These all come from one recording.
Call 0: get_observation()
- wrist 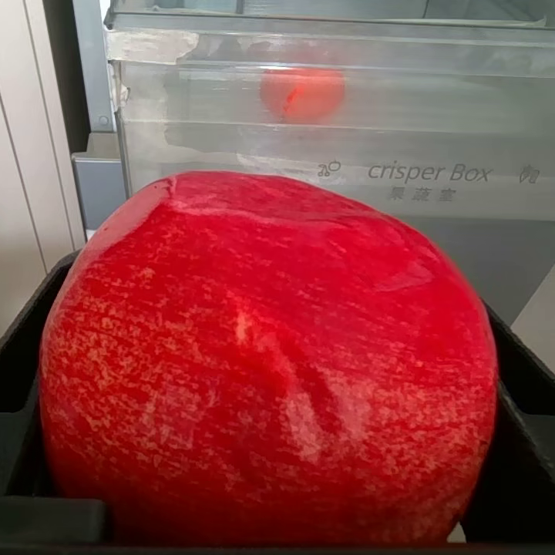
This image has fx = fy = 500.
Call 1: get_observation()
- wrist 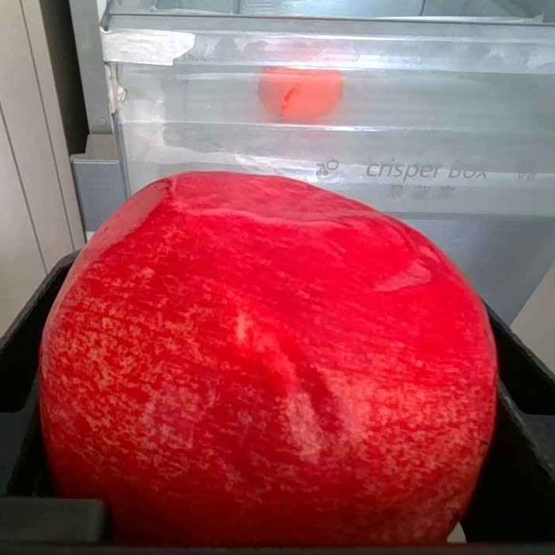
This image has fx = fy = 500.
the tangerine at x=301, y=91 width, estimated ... 3.3 cm
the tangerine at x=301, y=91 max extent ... 5.4 cm
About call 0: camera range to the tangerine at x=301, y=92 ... 32.7 cm
